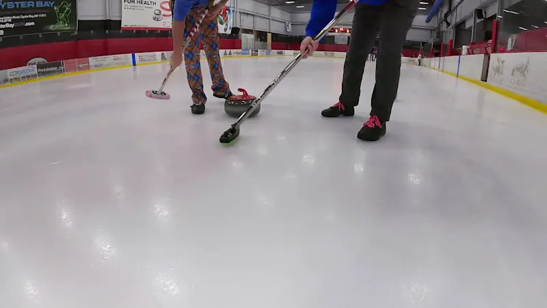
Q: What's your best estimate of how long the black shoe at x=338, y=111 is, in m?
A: 0.3 meters.
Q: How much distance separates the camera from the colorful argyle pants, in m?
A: 4.2 meters.
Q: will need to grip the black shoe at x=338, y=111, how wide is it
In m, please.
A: 0.1 meters.
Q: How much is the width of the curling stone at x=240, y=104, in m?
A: 0.3 meters.
